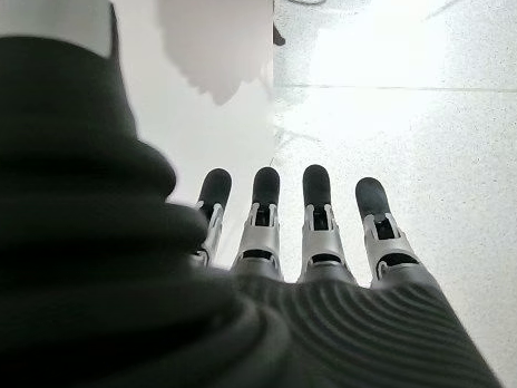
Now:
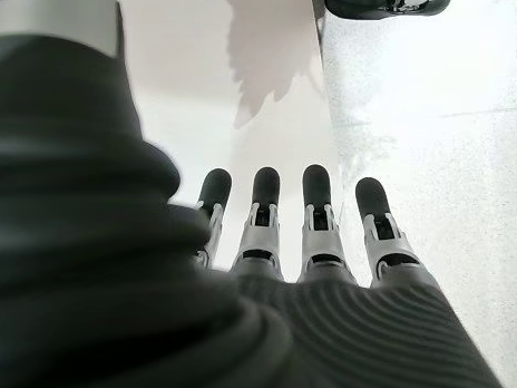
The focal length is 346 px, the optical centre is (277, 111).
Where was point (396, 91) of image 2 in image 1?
[340, 57]
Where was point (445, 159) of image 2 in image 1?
[374, 131]
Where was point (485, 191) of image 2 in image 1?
[405, 165]
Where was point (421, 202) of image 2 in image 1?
[347, 170]
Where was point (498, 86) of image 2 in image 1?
[432, 65]
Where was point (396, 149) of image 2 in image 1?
[331, 116]
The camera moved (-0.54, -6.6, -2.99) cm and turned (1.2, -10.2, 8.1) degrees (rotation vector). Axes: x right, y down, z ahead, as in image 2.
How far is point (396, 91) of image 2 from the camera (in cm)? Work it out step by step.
Match in image 1: (340, 57)
Lens distortion: small
Corrected for the turn = (340, 57) rotated by (-1.2, 10.2, -8.1) degrees = (398, 49)
Shift in y = 49 - 91 = -42 px
Pixels from centre = 49 - 111 = -62 px
Depth = (focal length · move down - pixels from centre · move ahead) / shift = (346 · (-6.6) - (-62) · (-2.99)) / (-42) = (-2283.6 - 185.38) / (-42) = -2468.98 / (-42) = 58.8 cm
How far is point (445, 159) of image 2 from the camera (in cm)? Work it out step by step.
Match in image 1: (374, 131)
Lens distortion: small
Corrected for the turn = (374, 131) rotated by (-1.2, 10.2, -8.1) degrees = (447, 121)
Shift in y = 121 - 159 = -38 px
Pixels from centre = 121 - 111 = 10 px
Depth = (focal length · move down - pixels from centre · move ahead) / shift = (346 · (-6.6) - 10 · (-2.99)) / (-38) = (-2283.6 - (-29.9)) / (-38) = -2253.7 / (-38) = 59.3 cm
